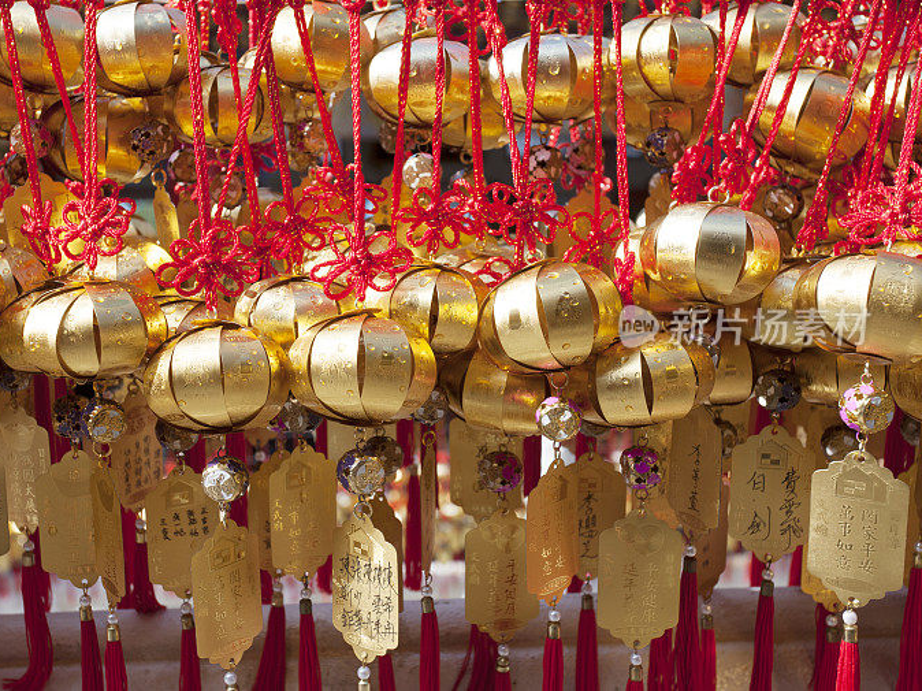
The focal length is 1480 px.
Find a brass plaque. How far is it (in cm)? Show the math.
Position in the image: (858, 528)
Edges: (855, 453), (859, 604)
Apparent size = sqrt((859 - 855)^2 + (604 - 453)^2) = 151 px
Real size ≈ 5.7 cm
Distance = focal length * real size / apparent size = 1480 * 5.7 / 151 = 55.9 cm
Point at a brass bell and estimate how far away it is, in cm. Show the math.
Position in the image: (361, 370)
Edges: (289, 360), (435, 375)
Apparent size = sqrt((435 - 289)^2 + (375 - 360)^2) = 147 px
Real size ≈ 5.3 cm
Distance = focal length * real size / apparent size = 1480 * 5.3 / 147 = 53.4 cm
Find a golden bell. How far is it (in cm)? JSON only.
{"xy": [81, 330], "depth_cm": 53.8}
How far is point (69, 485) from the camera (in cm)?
59.1
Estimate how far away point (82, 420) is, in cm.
57.6
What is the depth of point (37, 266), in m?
0.585
